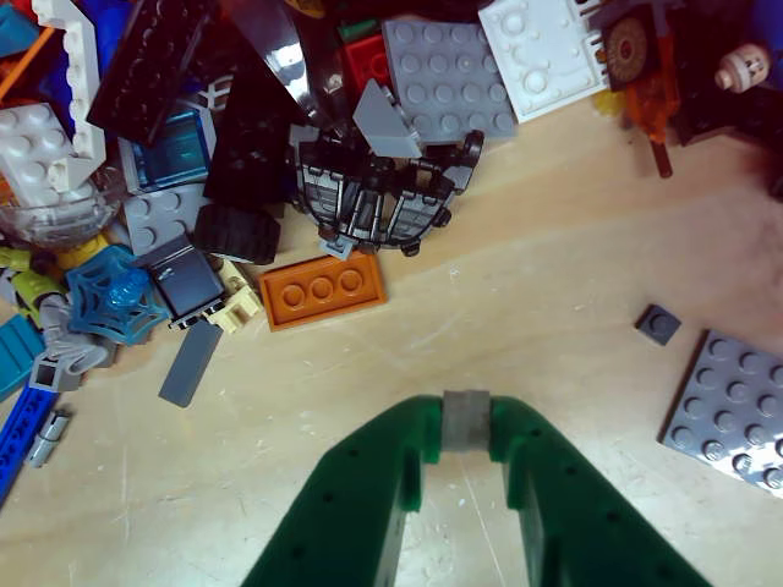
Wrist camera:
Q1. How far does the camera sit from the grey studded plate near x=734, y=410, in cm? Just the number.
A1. 13.5

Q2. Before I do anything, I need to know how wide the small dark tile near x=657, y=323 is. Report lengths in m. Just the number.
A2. 0.011

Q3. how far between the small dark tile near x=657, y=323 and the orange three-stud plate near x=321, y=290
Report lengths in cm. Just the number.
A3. 11.2

